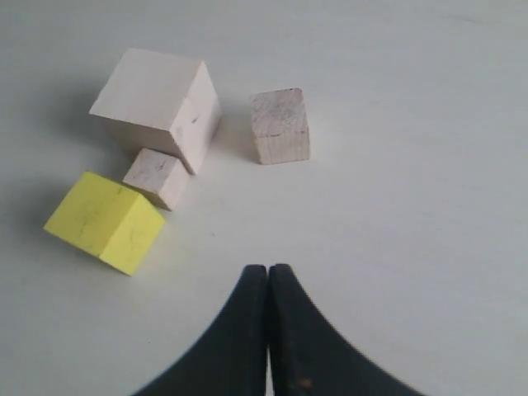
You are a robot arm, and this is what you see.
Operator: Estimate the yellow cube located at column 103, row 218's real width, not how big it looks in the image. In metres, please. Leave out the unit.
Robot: 0.082
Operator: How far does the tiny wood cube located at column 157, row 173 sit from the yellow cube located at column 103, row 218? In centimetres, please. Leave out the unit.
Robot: 6.2
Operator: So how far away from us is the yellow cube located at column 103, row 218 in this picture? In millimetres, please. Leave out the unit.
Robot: 330
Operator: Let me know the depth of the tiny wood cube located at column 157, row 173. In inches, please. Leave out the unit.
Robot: 14.5
